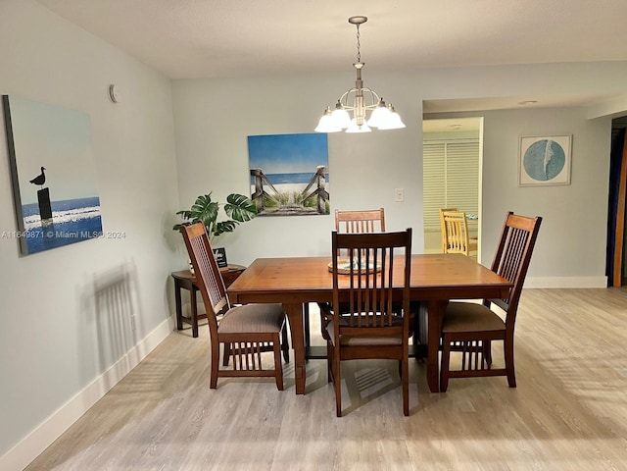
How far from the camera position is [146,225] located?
3.45 meters

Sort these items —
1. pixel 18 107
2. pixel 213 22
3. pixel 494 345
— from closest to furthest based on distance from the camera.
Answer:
pixel 18 107, pixel 213 22, pixel 494 345

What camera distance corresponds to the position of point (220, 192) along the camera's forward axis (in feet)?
13.7

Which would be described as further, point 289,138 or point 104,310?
point 289,138

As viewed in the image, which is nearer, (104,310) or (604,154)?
(104,310)

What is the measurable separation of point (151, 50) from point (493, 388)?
3192 mm

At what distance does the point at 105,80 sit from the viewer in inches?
114

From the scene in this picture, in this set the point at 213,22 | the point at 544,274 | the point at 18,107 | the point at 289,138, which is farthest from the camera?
the point at 544,274

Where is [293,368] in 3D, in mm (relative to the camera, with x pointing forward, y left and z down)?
(3025, 138, 912)

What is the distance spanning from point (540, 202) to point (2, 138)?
4.81 metres

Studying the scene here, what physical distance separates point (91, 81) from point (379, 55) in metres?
2.07

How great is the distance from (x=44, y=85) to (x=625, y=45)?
155 inches

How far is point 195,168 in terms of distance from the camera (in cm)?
416

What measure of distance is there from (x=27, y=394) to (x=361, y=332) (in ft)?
5.37

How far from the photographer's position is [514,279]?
2.58 metres

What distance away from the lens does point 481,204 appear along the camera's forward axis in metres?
4.89

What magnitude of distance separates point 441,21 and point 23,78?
2.31 metres

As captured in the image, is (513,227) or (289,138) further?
(289,138)

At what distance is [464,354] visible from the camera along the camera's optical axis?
8.63 feet

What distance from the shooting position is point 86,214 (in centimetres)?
258

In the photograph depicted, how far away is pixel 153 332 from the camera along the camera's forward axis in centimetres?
349

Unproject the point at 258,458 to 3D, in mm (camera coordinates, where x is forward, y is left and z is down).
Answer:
(2051, 258, 1038)

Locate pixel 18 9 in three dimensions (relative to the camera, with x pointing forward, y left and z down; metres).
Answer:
(2.11, 1.41, -1.08)
